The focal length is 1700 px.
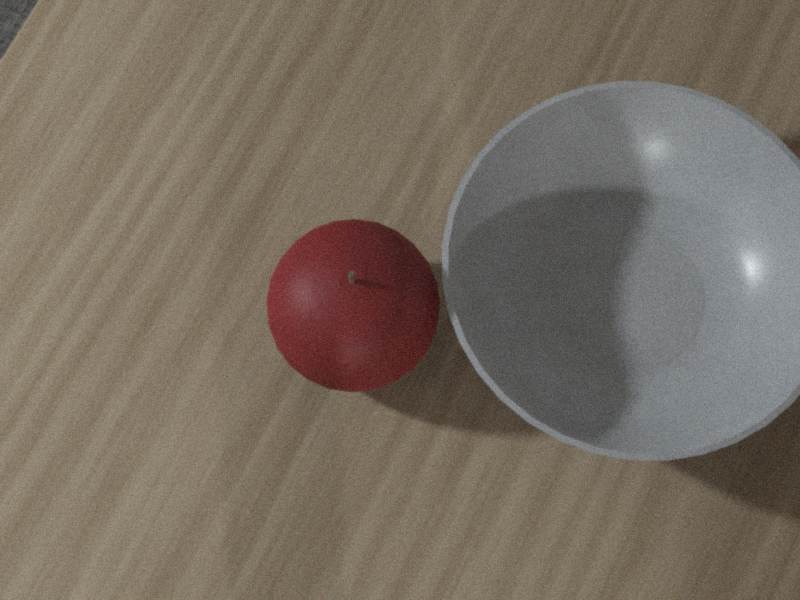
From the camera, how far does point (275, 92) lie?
0.841 meters

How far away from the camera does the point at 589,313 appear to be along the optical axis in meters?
0.803

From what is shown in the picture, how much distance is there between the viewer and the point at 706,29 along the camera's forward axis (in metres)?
0.853

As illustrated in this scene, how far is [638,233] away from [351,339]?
0.542ft

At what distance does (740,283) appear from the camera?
0.802m

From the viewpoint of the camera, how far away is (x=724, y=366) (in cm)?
78.8

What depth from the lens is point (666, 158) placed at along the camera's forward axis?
809 millimetres

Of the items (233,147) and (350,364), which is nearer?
(350,364)

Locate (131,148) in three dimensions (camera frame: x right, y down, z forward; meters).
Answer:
(-0.131, -0.074, 0.831)

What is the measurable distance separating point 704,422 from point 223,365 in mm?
223

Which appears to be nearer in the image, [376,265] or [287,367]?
[376,265]

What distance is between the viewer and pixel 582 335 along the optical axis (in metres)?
0.800

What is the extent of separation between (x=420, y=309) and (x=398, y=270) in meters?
0.020

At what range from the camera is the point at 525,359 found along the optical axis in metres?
0.786

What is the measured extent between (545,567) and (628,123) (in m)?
0.211

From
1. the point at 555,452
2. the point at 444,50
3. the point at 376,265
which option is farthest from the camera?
the point at 444,50

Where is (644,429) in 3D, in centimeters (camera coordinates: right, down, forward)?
(11.0, 5.8, 76.8)

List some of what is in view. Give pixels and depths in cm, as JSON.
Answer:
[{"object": "bowl", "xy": [631, 270], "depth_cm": 81.0}]
